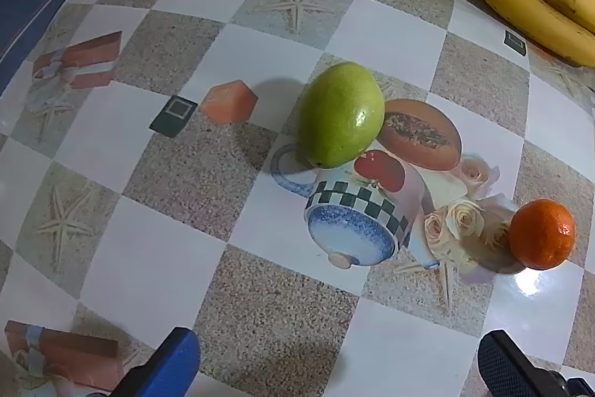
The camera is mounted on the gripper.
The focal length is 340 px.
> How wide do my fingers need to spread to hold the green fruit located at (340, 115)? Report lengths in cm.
about 3.9 centimeters
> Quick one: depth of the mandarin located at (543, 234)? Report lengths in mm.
about 138 millimeters
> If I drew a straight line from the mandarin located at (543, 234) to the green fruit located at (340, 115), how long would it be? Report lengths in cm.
about 10.9 centimeters
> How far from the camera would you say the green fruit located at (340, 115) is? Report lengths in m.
about 0.136 meters
